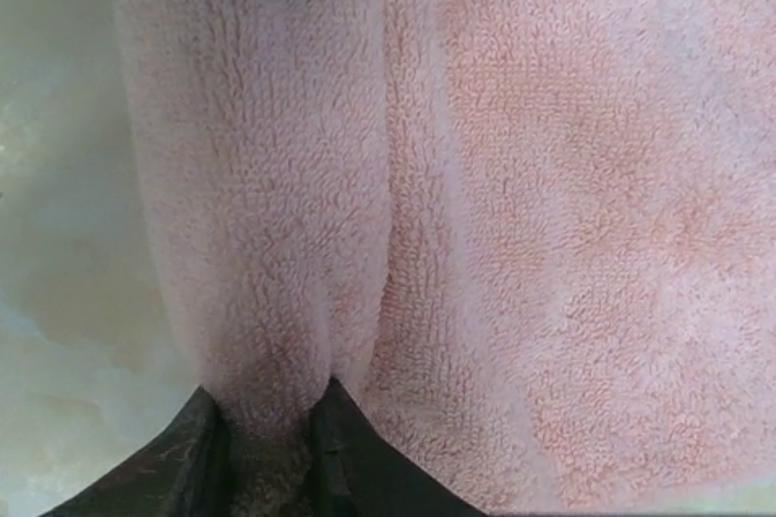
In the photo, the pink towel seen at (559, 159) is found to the right of the gripper.
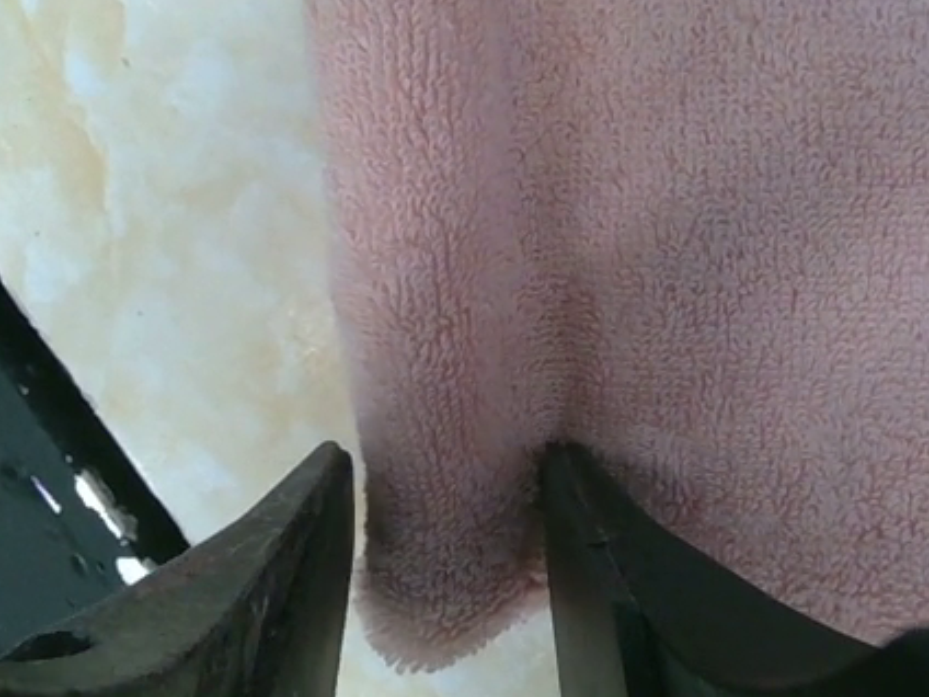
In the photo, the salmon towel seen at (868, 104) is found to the right of the gripper.
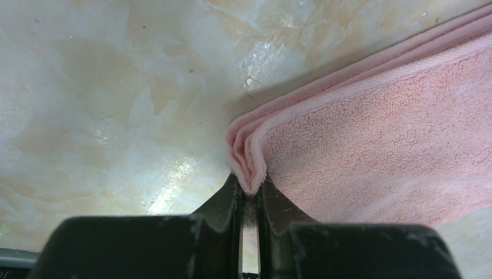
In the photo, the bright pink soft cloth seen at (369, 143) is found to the right of the gripper.
